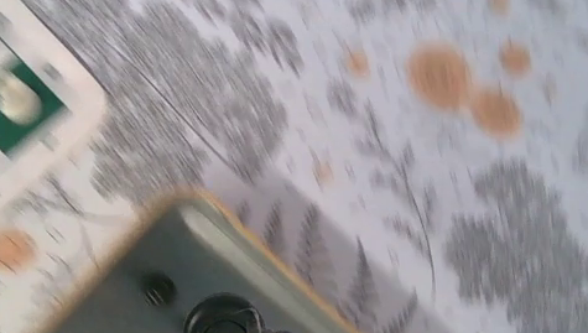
Operator: From the camera's point of view, how much farther is point (297, 114) than point (79, 263)?
Robot: Approximately 5.0 cm.
Operator: Estimate depth: point (51, 24).
Robot: Approximately 25.7 cm.
Operator: From where this photo was taken, how far away is point (97, 218)?
Robot: Approximately 24.7 cm.
Operator: Please give distance of point (79, 263) from point (97, 218).
Robot: Approximately 2.3 cm.
